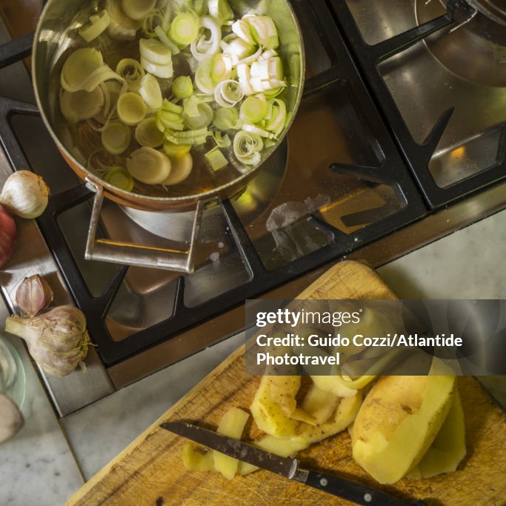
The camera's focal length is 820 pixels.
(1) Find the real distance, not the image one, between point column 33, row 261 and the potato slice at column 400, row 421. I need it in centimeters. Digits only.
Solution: 31.8
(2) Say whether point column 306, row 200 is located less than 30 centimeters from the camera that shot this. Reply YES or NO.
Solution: NO.
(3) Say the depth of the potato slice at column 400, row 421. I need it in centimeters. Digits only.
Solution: 64.6
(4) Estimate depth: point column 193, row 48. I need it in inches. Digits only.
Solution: 26.3
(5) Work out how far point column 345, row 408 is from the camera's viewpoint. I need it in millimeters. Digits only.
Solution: 670
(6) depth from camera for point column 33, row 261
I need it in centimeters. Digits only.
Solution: 66.3
